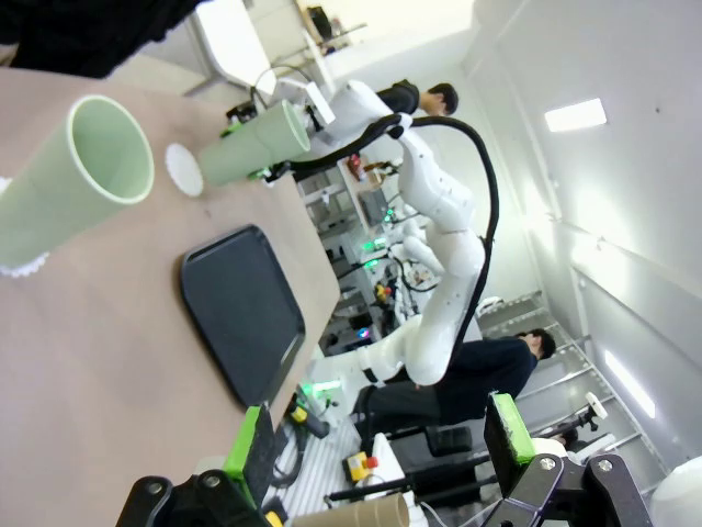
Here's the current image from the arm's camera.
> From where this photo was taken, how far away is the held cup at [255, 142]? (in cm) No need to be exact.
58 centimetres.
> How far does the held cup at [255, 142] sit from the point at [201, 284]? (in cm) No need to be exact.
23 centimetres.
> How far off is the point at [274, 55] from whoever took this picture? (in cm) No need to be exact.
409 centimetres.
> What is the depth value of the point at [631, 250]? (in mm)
2864 millimetres.
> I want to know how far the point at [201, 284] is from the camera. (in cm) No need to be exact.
56 centimetres.
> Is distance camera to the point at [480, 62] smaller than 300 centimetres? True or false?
False.
